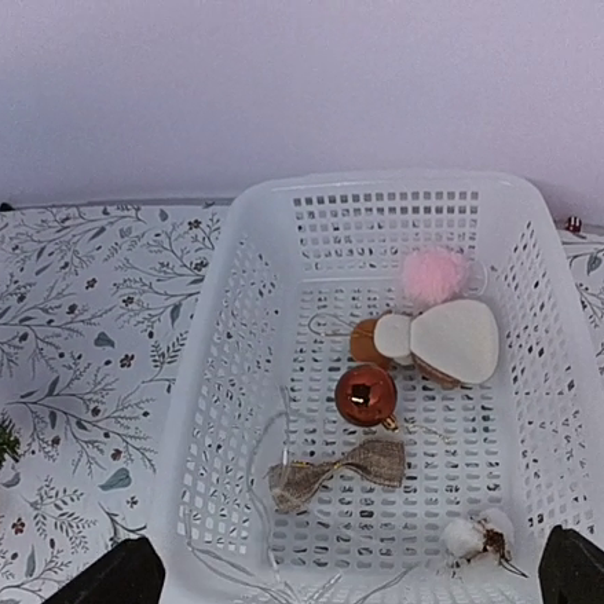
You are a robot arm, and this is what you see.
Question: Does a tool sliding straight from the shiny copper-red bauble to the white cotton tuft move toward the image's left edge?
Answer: no

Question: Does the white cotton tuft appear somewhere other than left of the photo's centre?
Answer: yes

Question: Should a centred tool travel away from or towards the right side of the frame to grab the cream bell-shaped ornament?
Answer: towards

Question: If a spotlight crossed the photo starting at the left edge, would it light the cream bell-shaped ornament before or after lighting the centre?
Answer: after

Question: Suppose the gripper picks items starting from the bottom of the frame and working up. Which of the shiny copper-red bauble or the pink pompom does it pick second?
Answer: the pink pompom

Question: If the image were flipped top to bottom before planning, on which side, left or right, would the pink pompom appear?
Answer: right

